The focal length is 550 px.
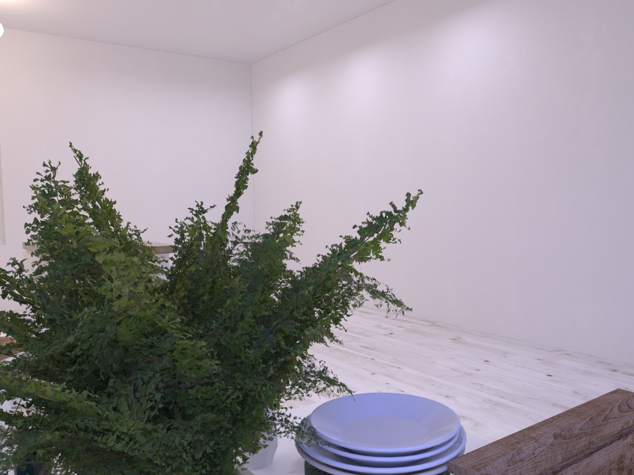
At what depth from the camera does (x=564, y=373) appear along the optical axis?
133 inches

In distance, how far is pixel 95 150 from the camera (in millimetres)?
6198

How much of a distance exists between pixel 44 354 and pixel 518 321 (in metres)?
4.21

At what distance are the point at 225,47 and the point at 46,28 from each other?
1.91 m

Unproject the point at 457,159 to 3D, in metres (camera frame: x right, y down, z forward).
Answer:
(1.17, -0.65, 4.57)

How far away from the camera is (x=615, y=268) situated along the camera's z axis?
11.7 ft

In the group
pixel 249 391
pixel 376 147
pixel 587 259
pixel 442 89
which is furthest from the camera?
pixel 376 147

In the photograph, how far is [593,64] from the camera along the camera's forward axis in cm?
362

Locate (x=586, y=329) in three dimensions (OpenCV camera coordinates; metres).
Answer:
(1.84, 0.63, 3.75)

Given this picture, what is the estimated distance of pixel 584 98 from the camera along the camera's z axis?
3.68 m

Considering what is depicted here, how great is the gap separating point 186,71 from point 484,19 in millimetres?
3855

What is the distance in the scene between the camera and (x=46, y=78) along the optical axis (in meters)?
5.87

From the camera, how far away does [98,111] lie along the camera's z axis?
6196mm

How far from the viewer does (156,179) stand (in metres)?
6.62

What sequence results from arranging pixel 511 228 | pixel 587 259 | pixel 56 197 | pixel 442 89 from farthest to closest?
1. pixel 56 197
2. pixel 442 89
3. pixel 511 228
4. pixel 587 259

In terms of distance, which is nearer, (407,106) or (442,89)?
(442,89)

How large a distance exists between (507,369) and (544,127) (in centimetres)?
174

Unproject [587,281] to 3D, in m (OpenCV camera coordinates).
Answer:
(1.83, 0.30, 3.73)

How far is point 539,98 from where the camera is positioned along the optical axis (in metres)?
3.94

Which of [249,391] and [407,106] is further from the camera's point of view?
[407,106]

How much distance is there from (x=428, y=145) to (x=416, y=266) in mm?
1090

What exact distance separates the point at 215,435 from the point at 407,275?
15.5 feet

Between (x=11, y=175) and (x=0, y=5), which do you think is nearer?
(x=0, y=5)
